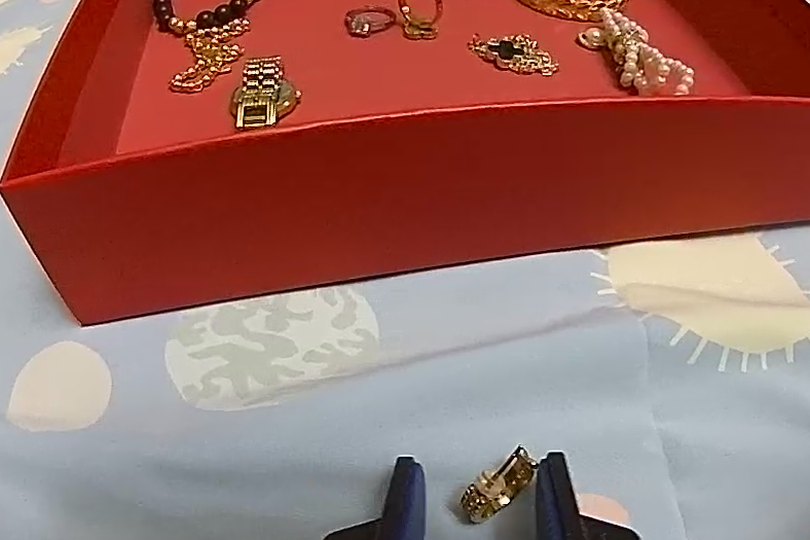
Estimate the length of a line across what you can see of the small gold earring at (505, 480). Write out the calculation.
Physical size ≈ 2.0 cm
Endpoints: (458, 515), (535, 460)
Size in pixels = √((535 - 458)² + (515 - 460)²) = 95 px
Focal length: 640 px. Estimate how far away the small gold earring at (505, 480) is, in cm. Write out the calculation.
Depth = focal length × physical size / size in pixels = 640 × 2.0 / 95 = 13.5 cm
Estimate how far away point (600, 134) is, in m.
0.136
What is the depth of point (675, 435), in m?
0.142
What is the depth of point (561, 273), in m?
0.166
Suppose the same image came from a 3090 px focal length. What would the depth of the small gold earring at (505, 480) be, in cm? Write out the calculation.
Depth = focal length × physical size / size in pixels = 3090 × 2.0 / 95 = 65.1 cm
